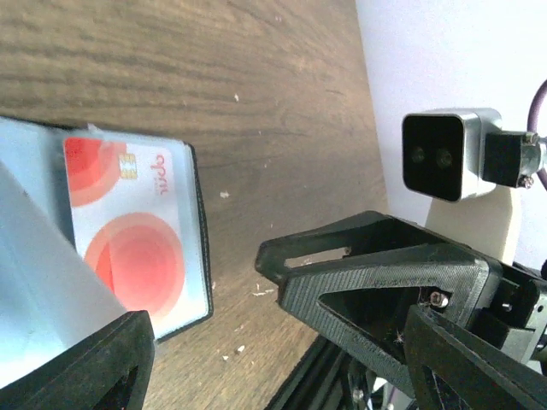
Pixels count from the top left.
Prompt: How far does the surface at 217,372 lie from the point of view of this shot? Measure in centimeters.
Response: approx. 20.4 centimeters

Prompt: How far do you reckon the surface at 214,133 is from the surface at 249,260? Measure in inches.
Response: approx. 3.7 inches

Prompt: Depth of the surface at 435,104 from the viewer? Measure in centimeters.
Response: approx. 61.6 centimeters

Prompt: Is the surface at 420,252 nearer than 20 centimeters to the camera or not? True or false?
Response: true

